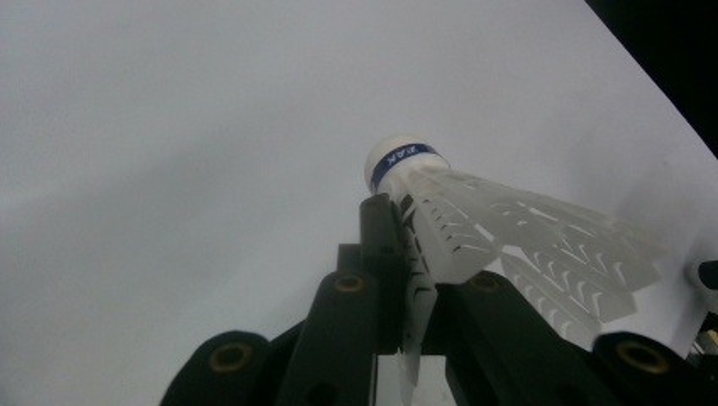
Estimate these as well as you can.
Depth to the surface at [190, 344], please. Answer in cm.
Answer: 17.8 centimetres
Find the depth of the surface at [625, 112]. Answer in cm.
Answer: 36.9 centimetres
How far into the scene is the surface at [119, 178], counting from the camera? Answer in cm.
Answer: 19.1 centimetres
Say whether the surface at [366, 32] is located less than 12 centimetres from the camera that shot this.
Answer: no
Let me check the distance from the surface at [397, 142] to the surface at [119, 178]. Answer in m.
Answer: 0.148 metres
